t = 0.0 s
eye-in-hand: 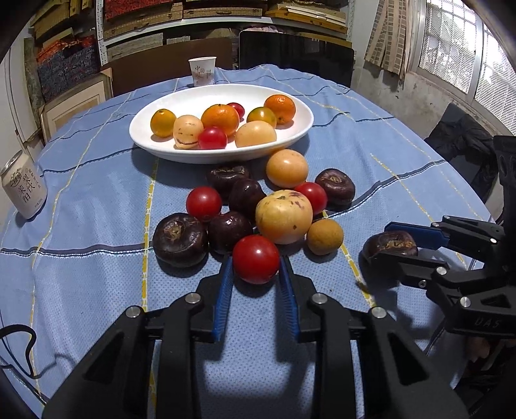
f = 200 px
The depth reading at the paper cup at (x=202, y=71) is 39.5 cm.
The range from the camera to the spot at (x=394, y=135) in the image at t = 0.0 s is 30.2 cm.
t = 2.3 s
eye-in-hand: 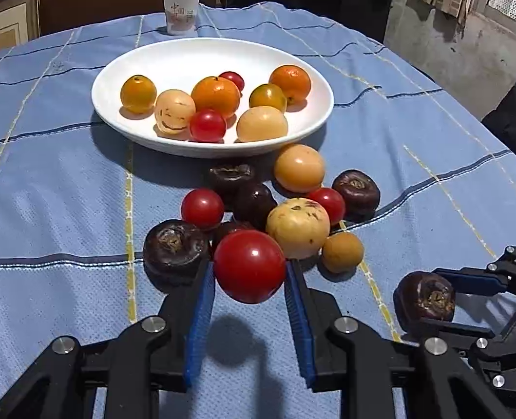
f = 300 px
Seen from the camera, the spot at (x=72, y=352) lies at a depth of 6.2 cm.
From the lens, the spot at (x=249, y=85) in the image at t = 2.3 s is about 34.4 cm away.
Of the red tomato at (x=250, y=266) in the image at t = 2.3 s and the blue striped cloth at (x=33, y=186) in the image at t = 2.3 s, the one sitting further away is the blue striped cloth.
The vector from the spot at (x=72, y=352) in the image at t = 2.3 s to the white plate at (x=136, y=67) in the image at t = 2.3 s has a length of 34.4 cm.
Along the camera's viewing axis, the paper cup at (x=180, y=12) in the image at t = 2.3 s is 43.7 cm out.
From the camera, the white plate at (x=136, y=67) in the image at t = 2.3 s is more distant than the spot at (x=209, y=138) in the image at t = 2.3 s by 7.4 cm.
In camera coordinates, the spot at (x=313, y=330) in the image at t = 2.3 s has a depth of 8.1 cm.
